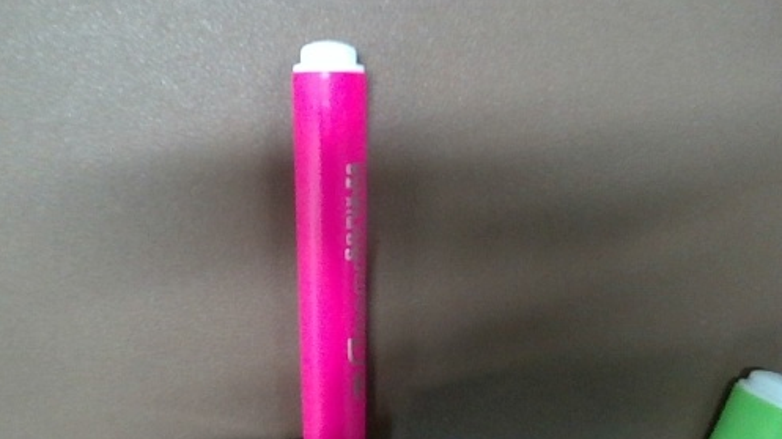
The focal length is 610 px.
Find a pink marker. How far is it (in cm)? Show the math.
Position in the image: (329, 81)
Endpoints: (298, 258), (366, 256)
Apparent size = √((366 - 298)² + (258 - 256)²) = 68 px
Actual size ≈ 1.4 cm
Depth = focal length × actual size / apparent size = 610 × 1.4 / 68 = 12.6 cm
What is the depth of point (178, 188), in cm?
13.2
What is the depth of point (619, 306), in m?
0.148
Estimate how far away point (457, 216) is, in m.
0.140
